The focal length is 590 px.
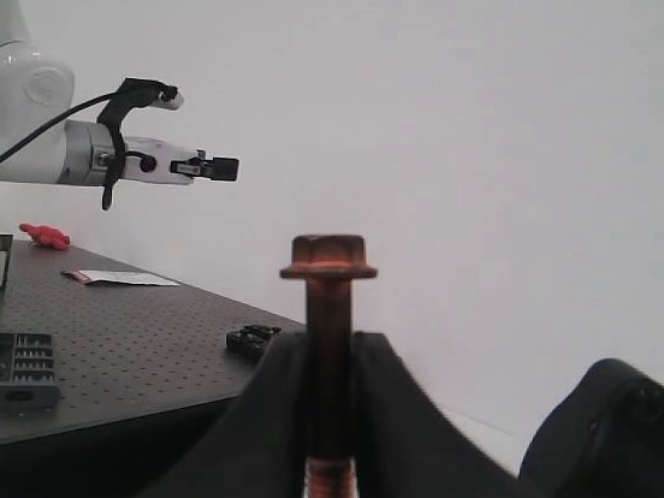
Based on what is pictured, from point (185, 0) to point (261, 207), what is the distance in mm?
549

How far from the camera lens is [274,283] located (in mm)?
1173

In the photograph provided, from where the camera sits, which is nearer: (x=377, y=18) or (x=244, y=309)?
(x=377, y=18)

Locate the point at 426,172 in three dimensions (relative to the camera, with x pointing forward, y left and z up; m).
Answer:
(0.950, -0.152, 0.123)

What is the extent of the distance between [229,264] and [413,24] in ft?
2.014

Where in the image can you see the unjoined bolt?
(327, 295)

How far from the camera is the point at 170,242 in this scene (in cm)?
140.1

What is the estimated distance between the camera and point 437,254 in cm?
93.8

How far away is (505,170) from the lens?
0.863 metres

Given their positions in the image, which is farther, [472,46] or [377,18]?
[377,18]

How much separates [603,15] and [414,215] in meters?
0.386

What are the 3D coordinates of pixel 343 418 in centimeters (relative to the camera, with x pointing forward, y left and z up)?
(11.3, -0.2, -3.1)

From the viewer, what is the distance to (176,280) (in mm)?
1369

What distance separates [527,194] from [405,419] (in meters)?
0.810

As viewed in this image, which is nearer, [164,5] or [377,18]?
[377,18]

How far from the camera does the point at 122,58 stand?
1.546 m

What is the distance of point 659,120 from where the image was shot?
2.411ft

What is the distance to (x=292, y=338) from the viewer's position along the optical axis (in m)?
0.113
